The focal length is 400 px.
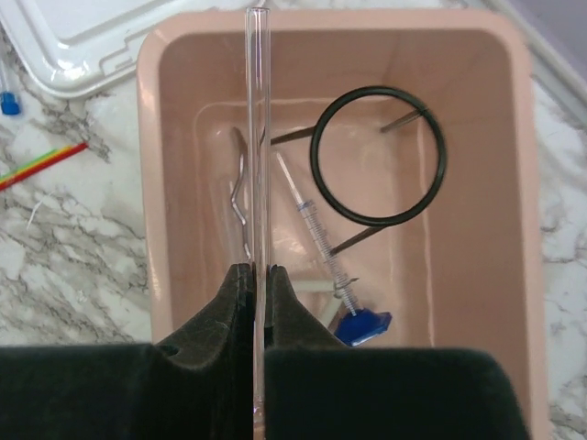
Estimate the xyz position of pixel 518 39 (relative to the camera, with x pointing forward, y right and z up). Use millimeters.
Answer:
(223, 124, 99)

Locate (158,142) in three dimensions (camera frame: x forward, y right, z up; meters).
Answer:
(0.197, -0.068, 0.039)

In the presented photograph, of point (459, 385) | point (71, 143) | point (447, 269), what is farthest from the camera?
point (71, 143)

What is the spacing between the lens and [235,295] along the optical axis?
108 mm

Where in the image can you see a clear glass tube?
[258, 137]

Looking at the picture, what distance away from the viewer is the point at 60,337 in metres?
0.327

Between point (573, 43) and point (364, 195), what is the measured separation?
9.78 inches

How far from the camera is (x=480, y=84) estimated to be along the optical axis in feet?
0.803

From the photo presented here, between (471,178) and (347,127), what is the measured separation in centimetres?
12.5

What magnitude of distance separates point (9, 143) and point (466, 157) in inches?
14.08

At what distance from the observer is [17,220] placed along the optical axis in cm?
32.2

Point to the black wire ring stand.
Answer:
(377,156)

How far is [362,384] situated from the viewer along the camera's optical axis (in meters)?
0.032

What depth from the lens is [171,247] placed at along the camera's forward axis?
204 millimetres

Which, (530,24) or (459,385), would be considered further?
(530,24)

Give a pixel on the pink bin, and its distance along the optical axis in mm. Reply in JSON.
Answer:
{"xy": [148, 183], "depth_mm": 198}

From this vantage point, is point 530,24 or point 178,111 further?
point 530,24

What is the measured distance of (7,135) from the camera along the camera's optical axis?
0.321 meters

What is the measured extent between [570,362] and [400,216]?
0.293m

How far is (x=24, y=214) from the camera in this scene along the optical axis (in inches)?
12.72
